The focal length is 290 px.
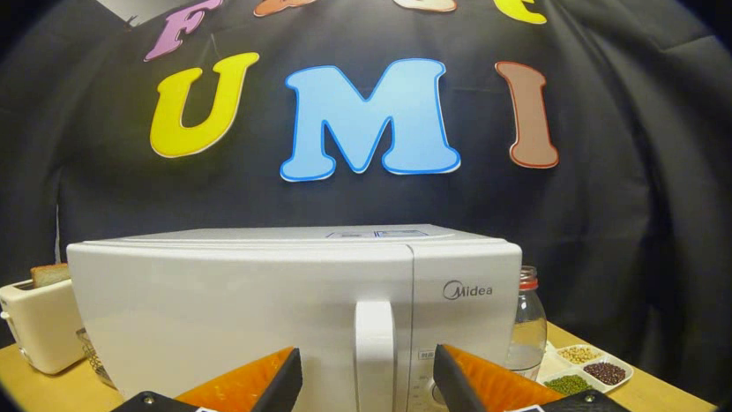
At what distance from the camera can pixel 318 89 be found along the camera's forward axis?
1.828 ft

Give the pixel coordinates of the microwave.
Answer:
(293, 333)

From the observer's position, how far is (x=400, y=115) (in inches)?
21.30

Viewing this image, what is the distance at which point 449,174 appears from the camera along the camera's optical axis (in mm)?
534

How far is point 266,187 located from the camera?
1.798 feet

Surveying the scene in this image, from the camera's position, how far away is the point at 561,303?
20.20 inches

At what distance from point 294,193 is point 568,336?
0.605m

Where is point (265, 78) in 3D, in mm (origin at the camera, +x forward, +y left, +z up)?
(574, 227, 338)

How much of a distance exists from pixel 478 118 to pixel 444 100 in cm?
8.0

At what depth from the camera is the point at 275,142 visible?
0.554 meters

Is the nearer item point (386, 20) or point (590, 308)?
point (590, 308)

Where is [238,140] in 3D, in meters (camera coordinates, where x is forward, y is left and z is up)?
(0.558, 0.267, 0.164)

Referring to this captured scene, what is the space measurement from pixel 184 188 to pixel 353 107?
1.354 feet

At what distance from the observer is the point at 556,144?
53.8cm

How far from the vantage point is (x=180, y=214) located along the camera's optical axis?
550 millimetres

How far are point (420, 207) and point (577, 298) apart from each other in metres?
0.457

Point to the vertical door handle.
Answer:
(374,376)
